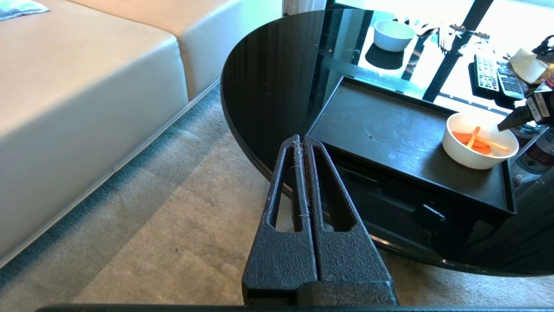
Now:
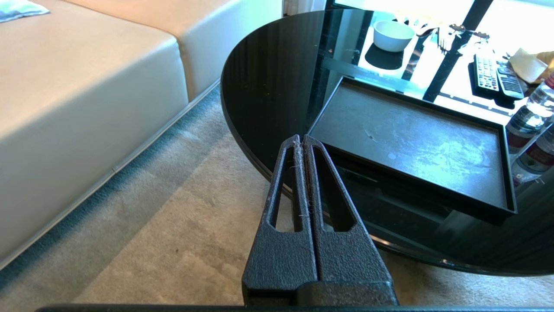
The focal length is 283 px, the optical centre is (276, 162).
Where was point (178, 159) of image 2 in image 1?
[178, 158]
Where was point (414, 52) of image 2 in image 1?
[414, 52]
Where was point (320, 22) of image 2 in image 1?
[321, 22]
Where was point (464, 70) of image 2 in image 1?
[464, 70]
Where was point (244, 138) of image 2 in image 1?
[244, 138]
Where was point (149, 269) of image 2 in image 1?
[149, 268]
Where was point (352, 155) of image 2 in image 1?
[353, 155]
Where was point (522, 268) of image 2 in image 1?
[522, 269]
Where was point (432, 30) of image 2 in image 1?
[432, 30]
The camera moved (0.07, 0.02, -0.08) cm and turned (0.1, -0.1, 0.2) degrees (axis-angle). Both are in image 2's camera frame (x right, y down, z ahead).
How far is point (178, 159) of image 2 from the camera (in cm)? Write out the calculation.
Same point in image 1: (178, 158)
Lens distortion: small
With the camera's turn undone = (178, 158) rotated by (-0.1, 0.1, -0.2) degrees = (179, 159)
Parallax in x = 179 − 178 = 1 px, too small to triangulate
Depth by eye ≈ 106.7 cm
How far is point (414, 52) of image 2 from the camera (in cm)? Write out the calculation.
Same point in image 1: (414, 52)
Lens distortion: small
With the camera's turn undone = (414, 52) rotated by (-0.1, 0.1, -0.2) degrees = (414, 52)
Parallax in x = 414 − 414 = 0 px, too small to triangulate
Depth by eye ≈ 83.0 cm
